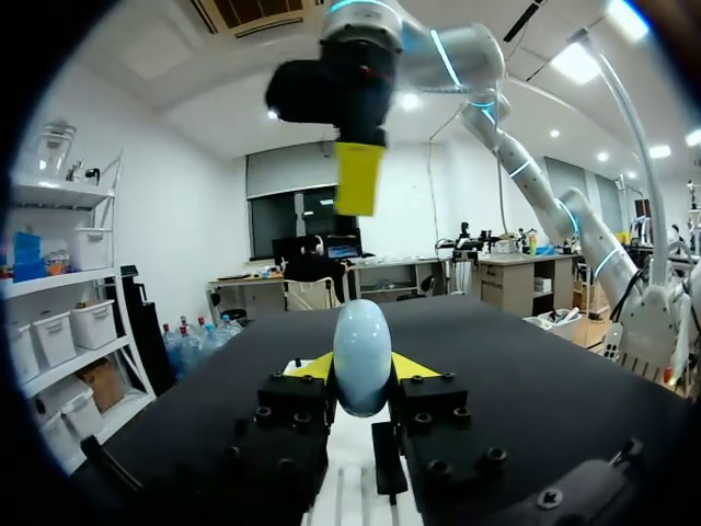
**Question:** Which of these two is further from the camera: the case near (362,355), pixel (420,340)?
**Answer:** pixel (420,340)

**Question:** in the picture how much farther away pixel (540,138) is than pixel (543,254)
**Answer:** 1.6 ft

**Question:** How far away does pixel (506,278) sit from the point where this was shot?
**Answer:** 5.0 ft

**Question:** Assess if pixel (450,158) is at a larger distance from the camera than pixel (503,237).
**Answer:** yes

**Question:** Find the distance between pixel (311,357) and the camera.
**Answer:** 1.3 ft

